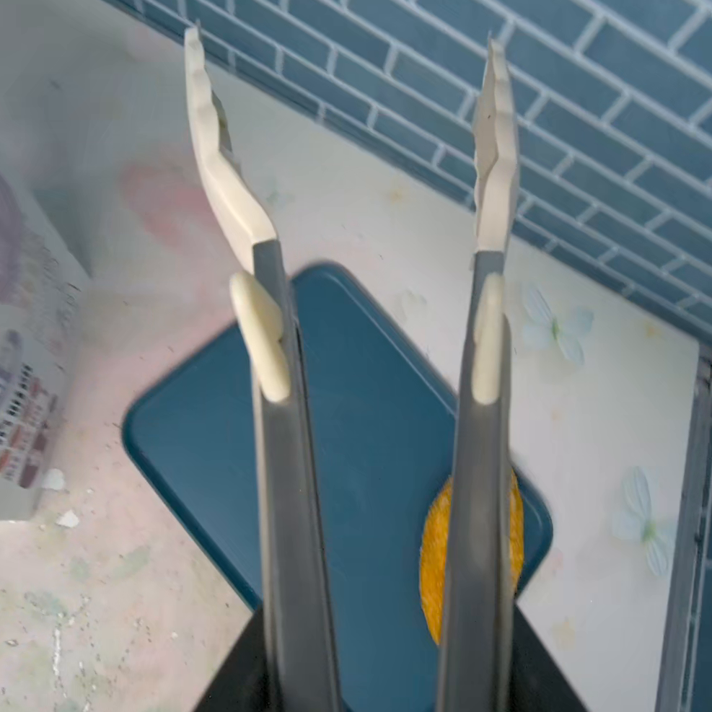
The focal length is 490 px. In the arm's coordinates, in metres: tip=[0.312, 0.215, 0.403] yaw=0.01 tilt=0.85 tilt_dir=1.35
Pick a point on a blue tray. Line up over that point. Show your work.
Blue tray: at (379, 398)
Going straight down, the gripper lands at: (374, 622)
Error right in the picture ≈ 0.107 m
Error up in the picture ≈ 0.144 m
Picture right, in the arm's axes = (cos(yaw), sin(yaw)) = (cos(0.01), sin(0.01)) = (1.000, 0.010)
Picture up, in the arm's axes = (-sin(yaw), cos(yaw)) = (-0.010, 1.000)
Move = error right × picture right + error up × picture up = 0.107 × (1.000, 0.010) + 0.144 × (-0.010, 1.000) = (0.106, 0.145) m
Goal = tip + move = (0.312, 0.215) + (0.106, 0.145) = (0.418, 0.360) m
Distance to move = √(0.106² + 0.145²) = 0.180 m
Lined up before moving (within 0.02 m)? 0.180 ≥ 0.02, so no
